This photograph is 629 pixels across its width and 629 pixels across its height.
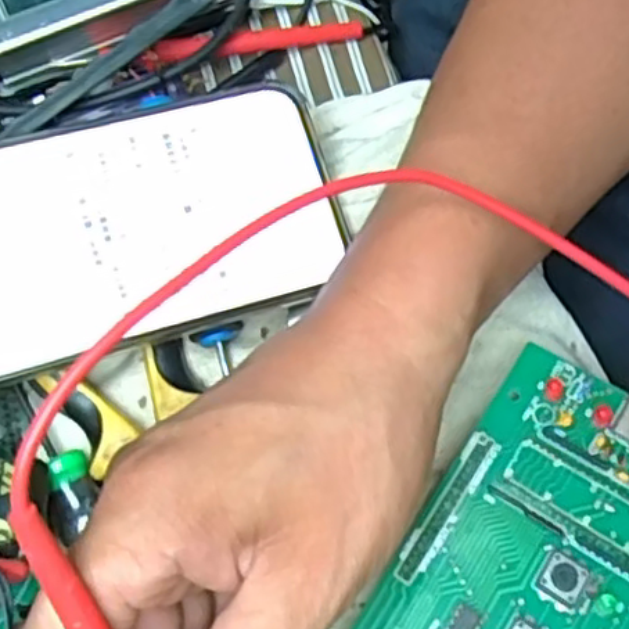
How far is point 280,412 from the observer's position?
8.76 inches

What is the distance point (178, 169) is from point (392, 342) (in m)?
0.10

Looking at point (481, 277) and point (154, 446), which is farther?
point (481, 277)

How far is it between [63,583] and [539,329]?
18.9 cm

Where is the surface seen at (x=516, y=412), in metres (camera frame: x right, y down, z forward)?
(0.064, 0.030, 0.283)

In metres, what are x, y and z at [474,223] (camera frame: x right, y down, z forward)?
(0.047, -0.027, 0.253)

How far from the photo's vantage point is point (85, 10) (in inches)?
12.34

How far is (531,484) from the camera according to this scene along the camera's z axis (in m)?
0.27

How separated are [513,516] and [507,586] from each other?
2.0 centimetres

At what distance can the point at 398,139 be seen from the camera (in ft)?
1.06

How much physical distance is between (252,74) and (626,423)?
0.19 meters

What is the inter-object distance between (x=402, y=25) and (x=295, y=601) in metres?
0.27

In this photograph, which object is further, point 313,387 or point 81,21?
point 81,21

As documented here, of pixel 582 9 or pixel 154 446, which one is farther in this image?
pixel 582 9

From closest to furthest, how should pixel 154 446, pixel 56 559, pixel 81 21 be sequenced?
pixel 56 559 → pixel 154 446 → pixel 81 21

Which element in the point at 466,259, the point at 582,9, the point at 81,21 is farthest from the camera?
the point at 81,21

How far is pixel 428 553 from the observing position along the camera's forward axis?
269 millimetres

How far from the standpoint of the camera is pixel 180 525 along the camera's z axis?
0.21 meters

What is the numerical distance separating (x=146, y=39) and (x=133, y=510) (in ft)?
0.60

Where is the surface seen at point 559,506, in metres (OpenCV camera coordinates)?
(0.073, 0.057, 0.269)

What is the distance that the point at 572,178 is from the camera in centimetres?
27.6

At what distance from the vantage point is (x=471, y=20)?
0.957 feet

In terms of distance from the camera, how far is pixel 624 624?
0.833ft
